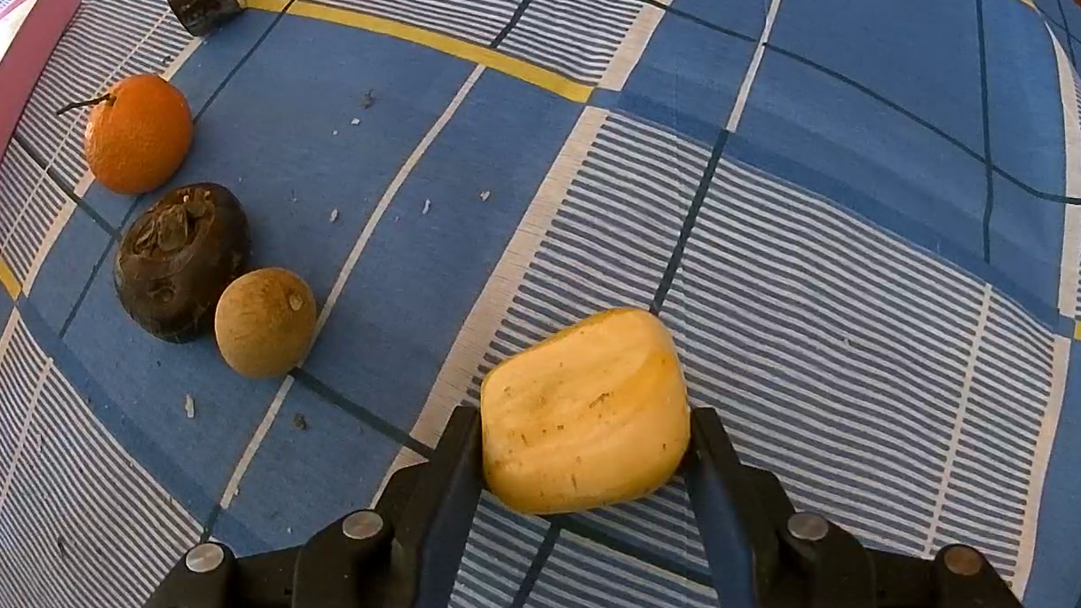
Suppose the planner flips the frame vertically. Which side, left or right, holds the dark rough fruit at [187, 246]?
left

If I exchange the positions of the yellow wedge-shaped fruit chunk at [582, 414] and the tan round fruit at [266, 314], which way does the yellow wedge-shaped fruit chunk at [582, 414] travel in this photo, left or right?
left

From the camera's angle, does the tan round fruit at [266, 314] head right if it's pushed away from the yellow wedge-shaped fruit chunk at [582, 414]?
no

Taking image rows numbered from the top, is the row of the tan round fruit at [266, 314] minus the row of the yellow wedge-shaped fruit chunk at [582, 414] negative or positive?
negative

